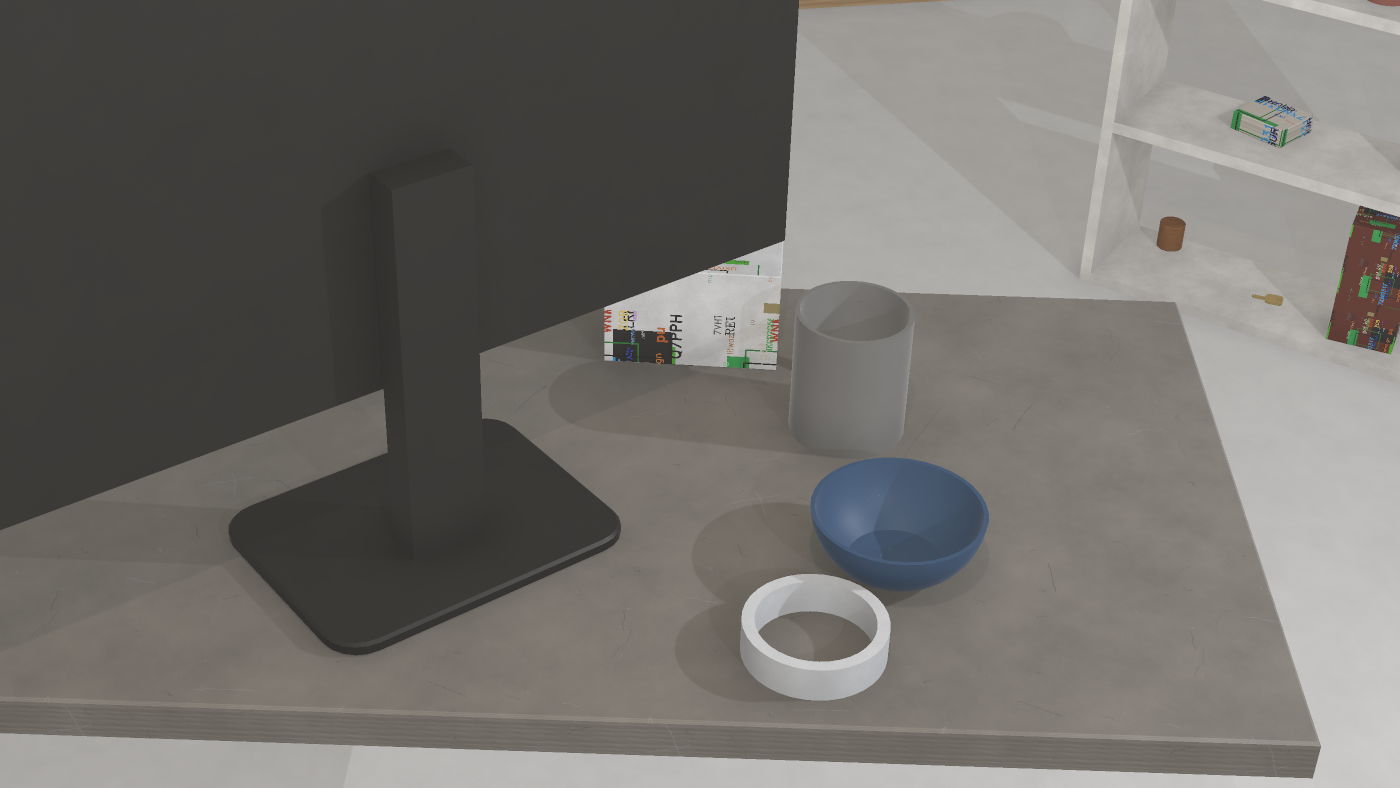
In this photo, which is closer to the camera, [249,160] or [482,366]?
[249,160]

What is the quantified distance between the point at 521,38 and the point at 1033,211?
79.82 inches

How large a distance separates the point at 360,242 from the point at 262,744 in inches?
42.07

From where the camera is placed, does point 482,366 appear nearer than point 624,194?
No

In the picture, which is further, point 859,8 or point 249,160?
point 859,8

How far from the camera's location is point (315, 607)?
1.310 meters

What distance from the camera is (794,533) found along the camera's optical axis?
4.604 feet

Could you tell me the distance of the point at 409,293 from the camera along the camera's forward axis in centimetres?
124.5

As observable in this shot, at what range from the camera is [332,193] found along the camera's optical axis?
1.209 meters

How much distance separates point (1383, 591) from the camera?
2.437 m

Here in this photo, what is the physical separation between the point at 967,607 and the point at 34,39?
0.663 metres

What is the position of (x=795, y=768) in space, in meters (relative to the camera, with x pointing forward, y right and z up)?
(2.167, 0.099, -0.386)

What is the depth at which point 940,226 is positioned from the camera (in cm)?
312.8

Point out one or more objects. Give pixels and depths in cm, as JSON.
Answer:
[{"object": "mug", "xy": [848, 376], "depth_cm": 143.8}, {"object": "bowl", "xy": [898, 522], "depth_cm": 140.3}]

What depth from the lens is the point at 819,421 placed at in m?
1.466

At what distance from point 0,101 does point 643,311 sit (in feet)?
1.925

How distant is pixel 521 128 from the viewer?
1.275m

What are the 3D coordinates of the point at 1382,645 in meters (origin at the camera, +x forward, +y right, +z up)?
(2.357, 0.766, -0.282)
